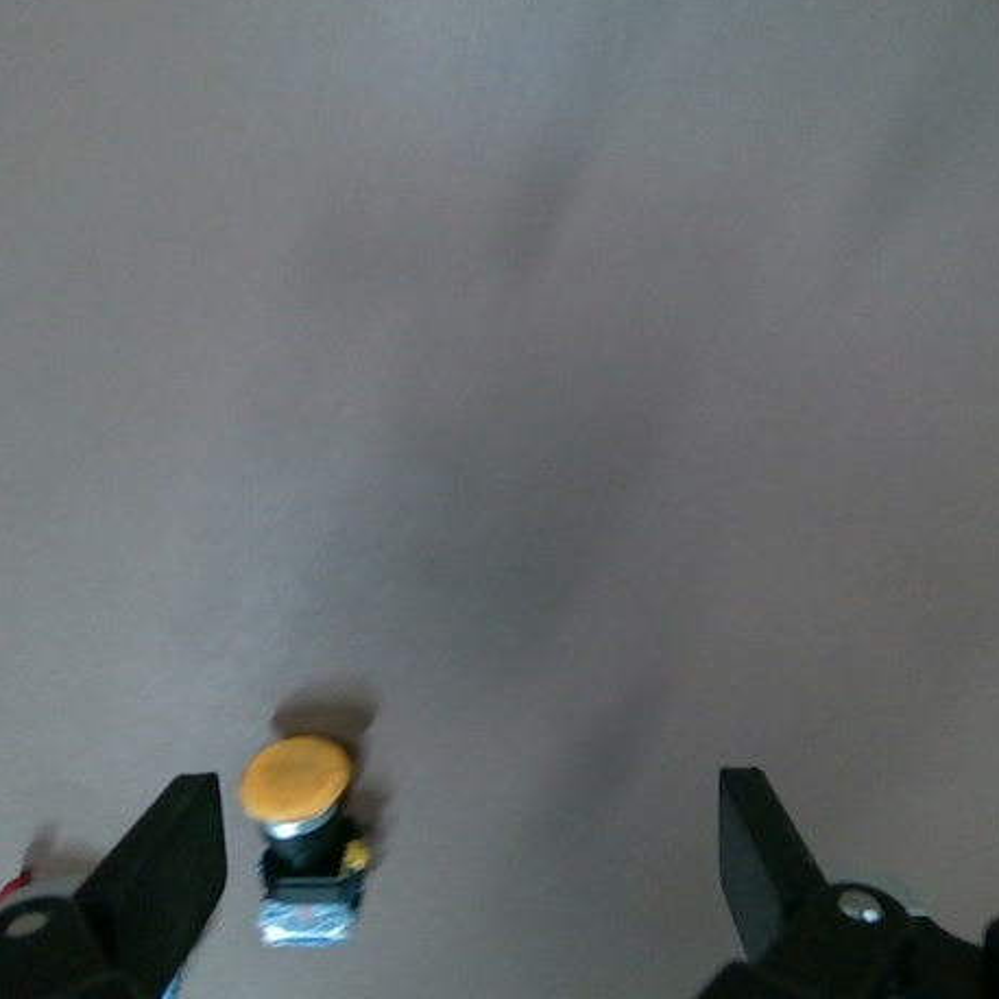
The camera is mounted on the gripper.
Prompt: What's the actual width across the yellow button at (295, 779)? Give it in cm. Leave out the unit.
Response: 3.7

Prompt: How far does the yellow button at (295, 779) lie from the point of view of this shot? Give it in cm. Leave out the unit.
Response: 29.7

